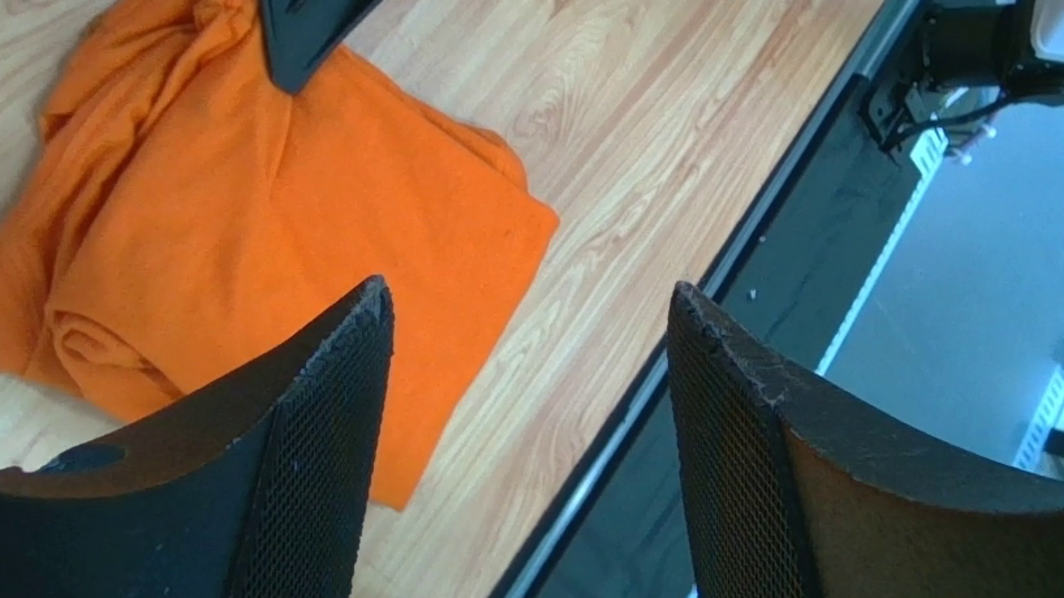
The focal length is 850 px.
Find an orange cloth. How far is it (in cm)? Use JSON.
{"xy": [227, 196], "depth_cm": 34.8}
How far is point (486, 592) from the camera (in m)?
0.473
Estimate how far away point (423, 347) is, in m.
0.423
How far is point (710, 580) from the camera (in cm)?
11.1
